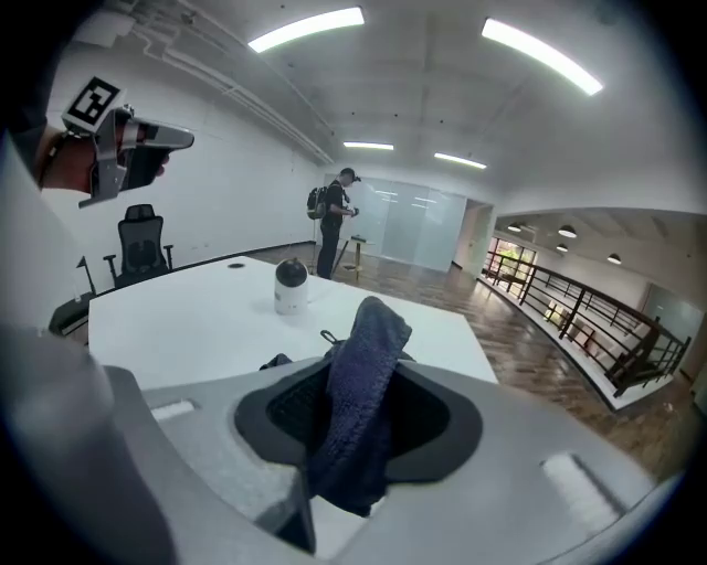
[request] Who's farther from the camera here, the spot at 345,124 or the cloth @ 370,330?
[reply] The spot at 345,124
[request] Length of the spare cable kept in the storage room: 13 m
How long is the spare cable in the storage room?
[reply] 13 m
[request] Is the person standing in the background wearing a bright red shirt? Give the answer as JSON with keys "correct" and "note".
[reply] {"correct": false, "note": "The person's shirt is dark, not bright red."}
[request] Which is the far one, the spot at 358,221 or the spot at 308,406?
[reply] The spot at 358,221
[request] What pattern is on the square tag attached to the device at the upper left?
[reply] It has a black and white blocky pattern, like a printed marker code.
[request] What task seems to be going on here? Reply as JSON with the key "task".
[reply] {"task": "using a hand-held gripper to pick up or handle a dark blue cloth over a white table"}
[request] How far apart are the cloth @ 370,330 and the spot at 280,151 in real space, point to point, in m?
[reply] 4.37 m
